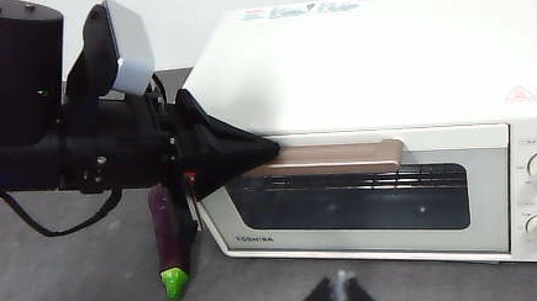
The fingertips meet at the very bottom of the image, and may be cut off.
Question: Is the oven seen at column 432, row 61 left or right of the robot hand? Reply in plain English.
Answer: For alignment with the oven seen at column 432, row 61, the direction of travel is right.

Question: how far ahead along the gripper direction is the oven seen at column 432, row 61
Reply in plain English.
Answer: The oven seen at column 432, row 61 lies ahead of the gripper tips, along the gripper axis, by 360 mm.

